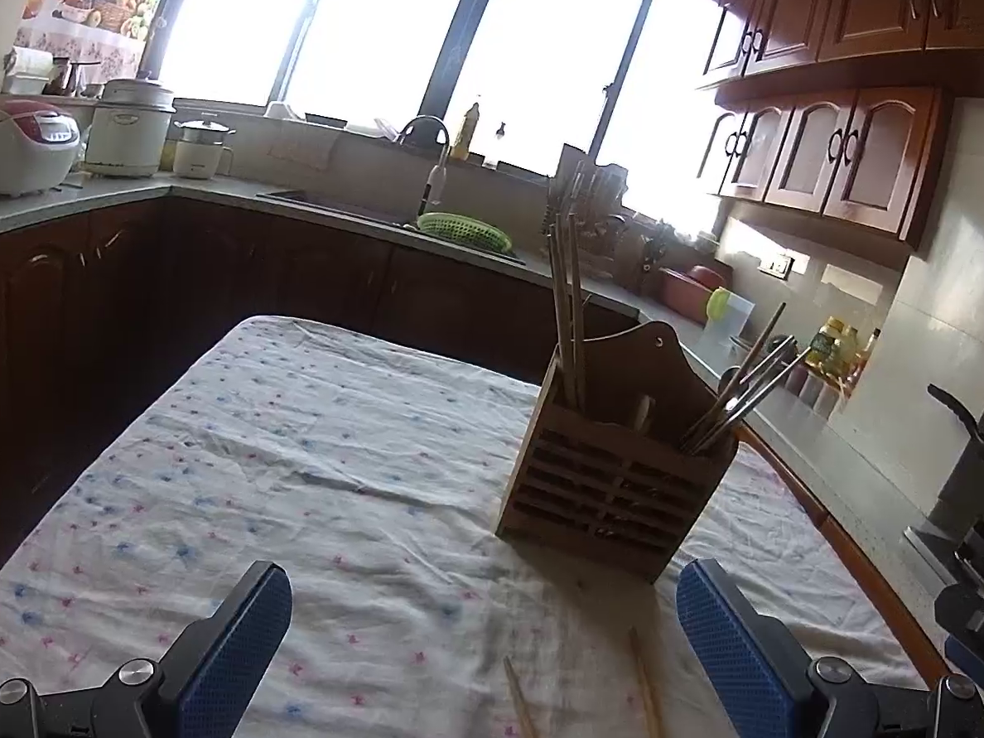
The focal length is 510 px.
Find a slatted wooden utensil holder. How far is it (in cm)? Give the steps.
Pixel: (607, 493)
Opposite edges: (590, 558), (670, 327)
Apparent size = √((670 - 590)² + (558 - 327)²) = 244 px
Physical size ≈ 19.1 cm
Distance from the camera = focal length × physical size / apparent size = 510 × 19.1 / 244 = 39.9 cm
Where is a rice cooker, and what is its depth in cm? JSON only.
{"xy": [133, 112], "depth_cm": 97.9}
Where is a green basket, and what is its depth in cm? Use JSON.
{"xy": [451, 228], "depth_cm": 138.5}
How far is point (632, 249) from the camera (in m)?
1.689
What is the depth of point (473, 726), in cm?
22.9
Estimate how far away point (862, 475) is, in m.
0.717
